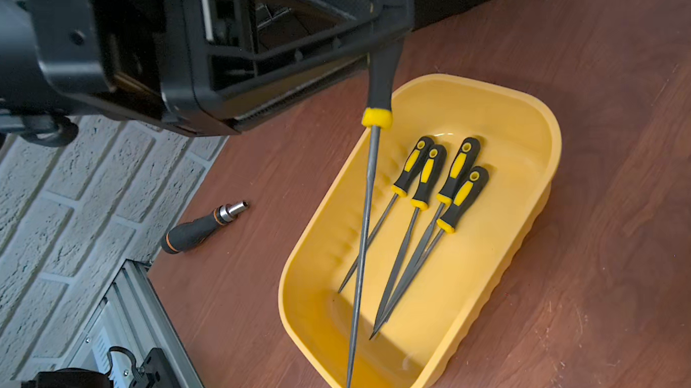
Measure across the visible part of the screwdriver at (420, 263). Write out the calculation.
Actual size ≈ 17.4 cm
Opposite edges: (371, 338), (484, 168)
Size in pixels = √((484 - 371)² + (338 - 168)²) = 204 px
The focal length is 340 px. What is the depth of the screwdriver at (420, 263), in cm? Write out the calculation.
Depth = focal length · actual size / size in pixels = 340 · 17.4 / 204 = 29.0 cm
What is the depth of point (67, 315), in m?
0.564
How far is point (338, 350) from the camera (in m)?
0.298
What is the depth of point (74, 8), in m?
0.098
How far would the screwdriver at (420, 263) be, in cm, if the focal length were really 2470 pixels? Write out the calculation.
Depth = focal length · actual size / size in pixels = 2470 · 17.4 / 204 = 210.7 cm
